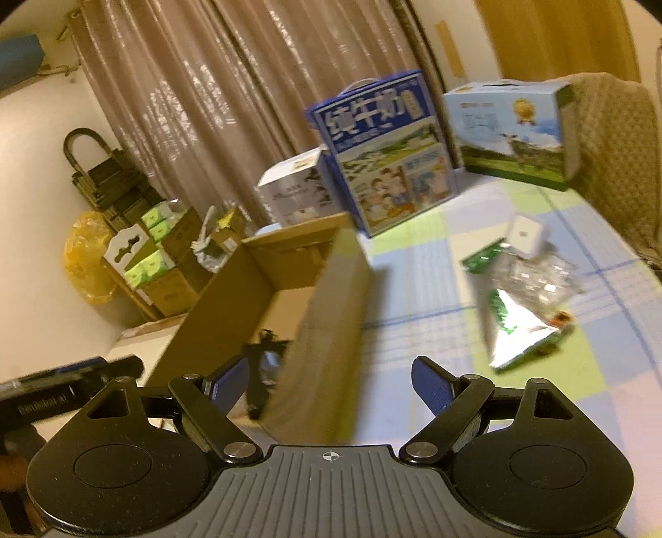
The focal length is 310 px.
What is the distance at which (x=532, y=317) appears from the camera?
0.294 meters

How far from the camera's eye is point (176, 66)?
123.8 centimetres

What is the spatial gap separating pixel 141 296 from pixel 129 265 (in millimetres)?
185

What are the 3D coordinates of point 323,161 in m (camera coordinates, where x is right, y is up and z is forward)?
(-0.016, 0.241, 0.565)

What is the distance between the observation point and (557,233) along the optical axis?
0.404 m

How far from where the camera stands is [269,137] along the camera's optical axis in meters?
1.495

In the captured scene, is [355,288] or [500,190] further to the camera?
[500,190]

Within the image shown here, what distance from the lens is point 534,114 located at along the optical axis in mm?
411

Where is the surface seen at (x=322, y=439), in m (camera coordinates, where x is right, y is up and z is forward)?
(-0.009, -0.161, 0.297)

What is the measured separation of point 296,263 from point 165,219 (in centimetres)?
117.1

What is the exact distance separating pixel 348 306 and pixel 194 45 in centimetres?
167.4

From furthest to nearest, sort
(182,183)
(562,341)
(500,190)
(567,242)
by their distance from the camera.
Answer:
(182,183)
(500,190)
(567,242)
(562,341)

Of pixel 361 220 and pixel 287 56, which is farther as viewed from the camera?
pixel 287 56

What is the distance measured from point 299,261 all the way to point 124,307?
154.0 centimetres

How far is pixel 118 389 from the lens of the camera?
0.070 meters

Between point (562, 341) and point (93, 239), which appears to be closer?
point (562, 341)

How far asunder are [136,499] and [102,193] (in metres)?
2.016

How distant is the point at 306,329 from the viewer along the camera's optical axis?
0.988ft

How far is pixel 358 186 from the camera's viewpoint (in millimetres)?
550

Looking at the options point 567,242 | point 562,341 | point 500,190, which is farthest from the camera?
point 500,190

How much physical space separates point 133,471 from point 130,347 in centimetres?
165.6

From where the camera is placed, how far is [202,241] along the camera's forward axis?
1.232 metres

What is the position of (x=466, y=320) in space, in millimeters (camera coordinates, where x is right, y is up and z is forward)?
(176, -45, 377)
